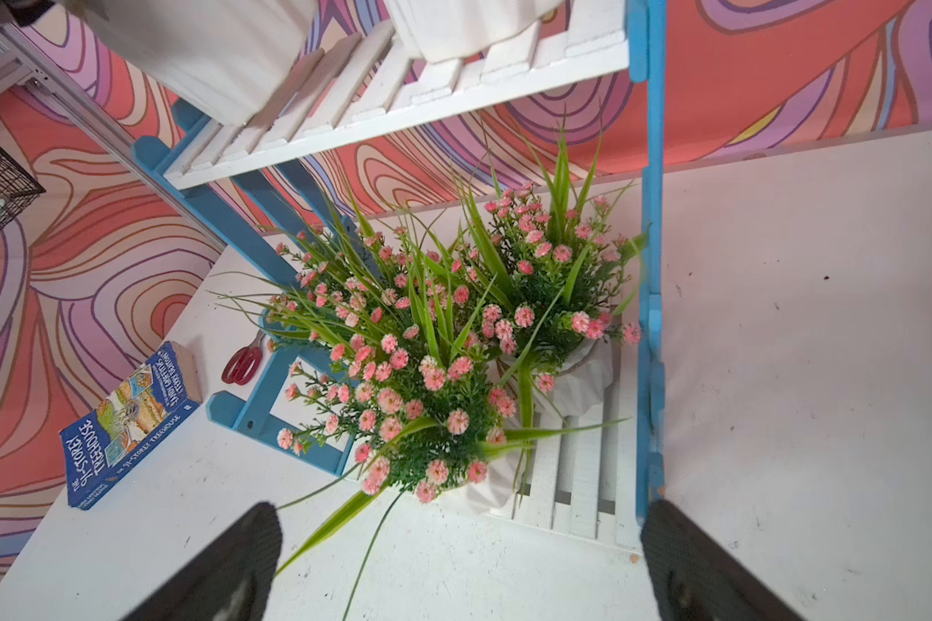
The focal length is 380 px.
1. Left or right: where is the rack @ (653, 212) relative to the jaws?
To grasp the rack @ (653, 212), the jaws have to slide right.
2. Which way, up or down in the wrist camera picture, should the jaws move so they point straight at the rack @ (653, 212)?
To line up on the rack @ (653, 212), the camera view shows the gripper should go up.
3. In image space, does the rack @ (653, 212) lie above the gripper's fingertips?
Yes.
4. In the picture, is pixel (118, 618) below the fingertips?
Yes.
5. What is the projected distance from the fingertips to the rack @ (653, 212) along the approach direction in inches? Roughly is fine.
The axial distance from the jaws to the rack @ (653, 212) is 4 inches.
